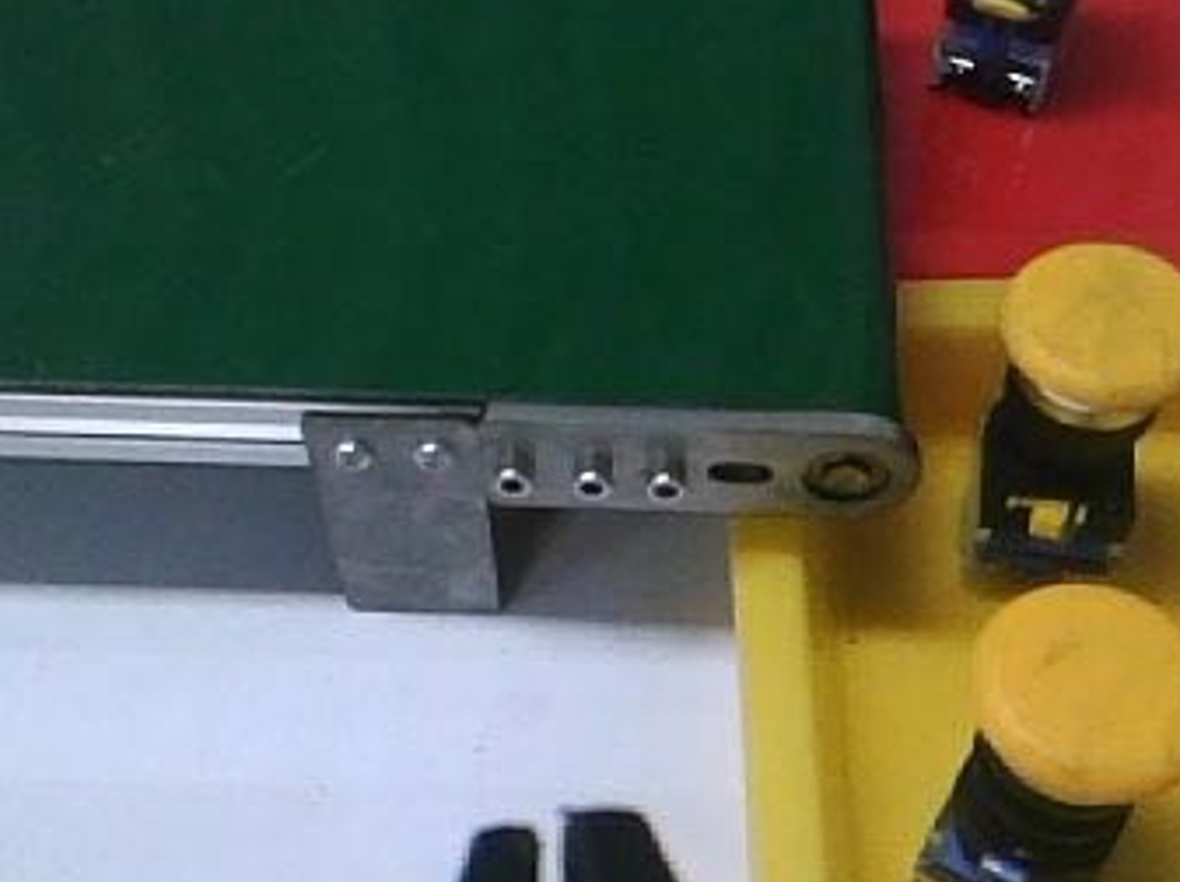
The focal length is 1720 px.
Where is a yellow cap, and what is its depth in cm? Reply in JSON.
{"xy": [1097, 698], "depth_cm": 27.1}
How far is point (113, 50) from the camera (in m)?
0.370
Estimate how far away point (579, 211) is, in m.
0.343
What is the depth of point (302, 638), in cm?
37.2
